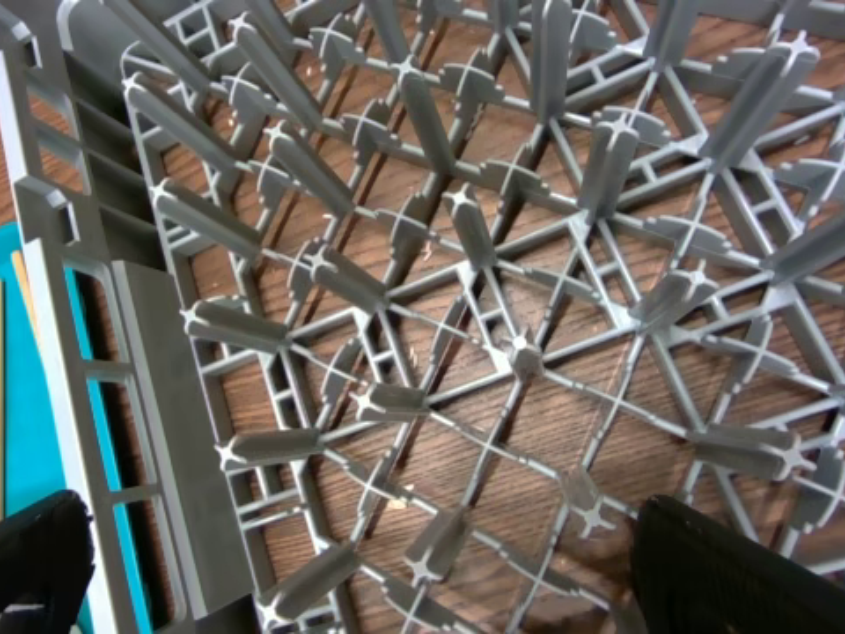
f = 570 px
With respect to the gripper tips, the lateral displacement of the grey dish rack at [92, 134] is 0.143 m to the left.
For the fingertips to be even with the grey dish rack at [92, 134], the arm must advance 0.241 m.
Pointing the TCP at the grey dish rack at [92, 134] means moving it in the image up.
